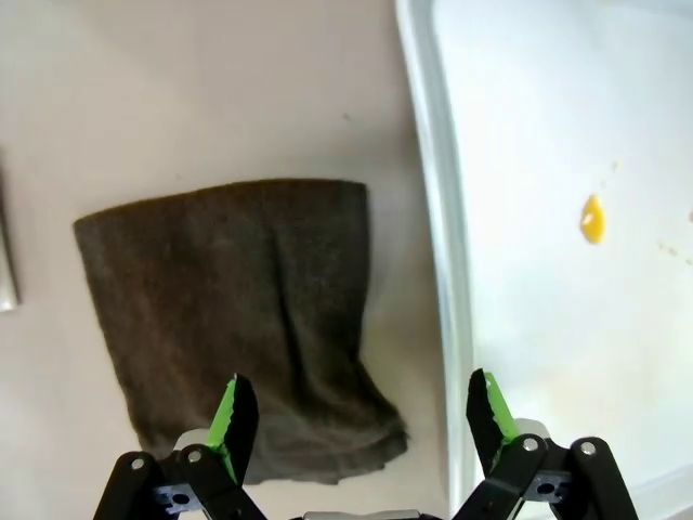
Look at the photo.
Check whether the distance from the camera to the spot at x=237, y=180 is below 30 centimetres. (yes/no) yes
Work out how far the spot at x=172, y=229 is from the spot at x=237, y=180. 41 millimetres
